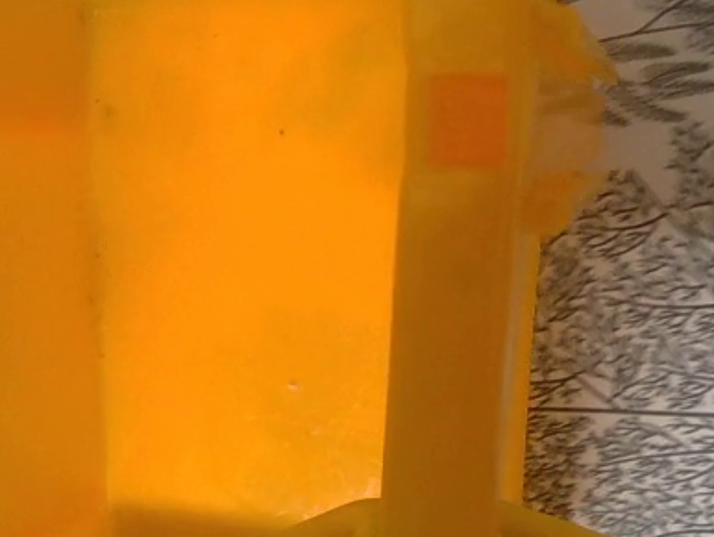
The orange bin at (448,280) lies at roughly 58 mm from the camera.
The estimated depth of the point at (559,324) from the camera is 134 mm.
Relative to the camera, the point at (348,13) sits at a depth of 137 mm.
